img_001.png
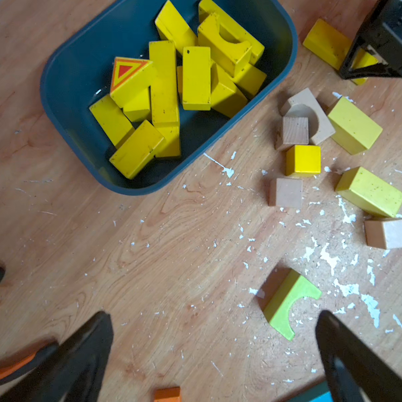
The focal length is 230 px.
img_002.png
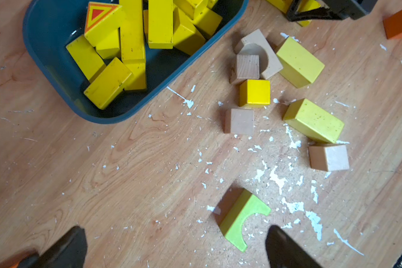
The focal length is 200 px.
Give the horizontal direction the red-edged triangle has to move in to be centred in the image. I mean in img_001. right
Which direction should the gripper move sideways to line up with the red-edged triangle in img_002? left
